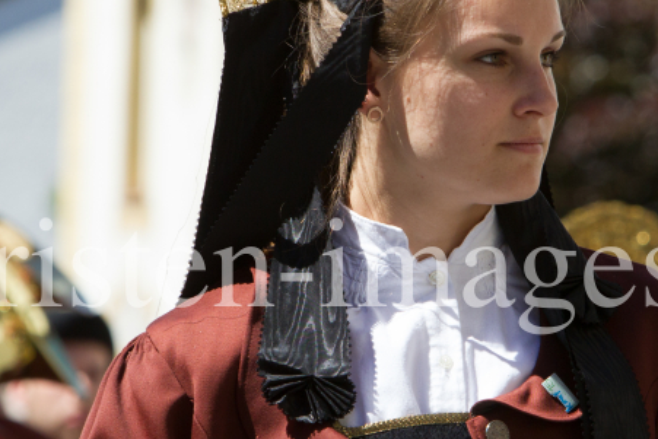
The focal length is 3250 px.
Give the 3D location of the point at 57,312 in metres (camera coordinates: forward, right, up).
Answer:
(10.52, -0.88, -0.30)

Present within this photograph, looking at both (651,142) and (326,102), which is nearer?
(326,102)

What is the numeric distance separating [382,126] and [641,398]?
0.51m

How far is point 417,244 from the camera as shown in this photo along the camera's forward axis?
14.7 ft

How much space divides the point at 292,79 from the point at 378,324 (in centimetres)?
39

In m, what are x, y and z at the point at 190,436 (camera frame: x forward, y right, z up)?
(4.18, -0.18, -0.28)

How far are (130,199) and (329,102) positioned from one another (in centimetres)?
2858

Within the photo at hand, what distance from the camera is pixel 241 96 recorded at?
4.61 meters

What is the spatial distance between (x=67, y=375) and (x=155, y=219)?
22399mm

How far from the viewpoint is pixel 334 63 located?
4170 millimetres

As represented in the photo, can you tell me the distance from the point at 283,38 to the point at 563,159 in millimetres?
19727

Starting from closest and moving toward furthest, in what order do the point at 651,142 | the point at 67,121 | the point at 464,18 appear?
1. the point at 464,18
2. the point at 651,142
3. the point at 67,121

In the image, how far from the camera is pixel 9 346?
849cm

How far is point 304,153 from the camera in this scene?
170 inches

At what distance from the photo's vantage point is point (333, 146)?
4.32 metres

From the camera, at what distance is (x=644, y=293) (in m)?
4.50

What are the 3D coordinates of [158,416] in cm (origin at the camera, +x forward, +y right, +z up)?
(417, -22, -25)

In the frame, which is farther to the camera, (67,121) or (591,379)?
(67,121)

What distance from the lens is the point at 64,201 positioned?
34932mm

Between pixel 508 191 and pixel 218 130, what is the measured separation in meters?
0.58

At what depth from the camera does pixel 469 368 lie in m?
4.37

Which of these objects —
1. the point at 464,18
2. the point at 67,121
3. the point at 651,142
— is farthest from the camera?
the point at 67,121
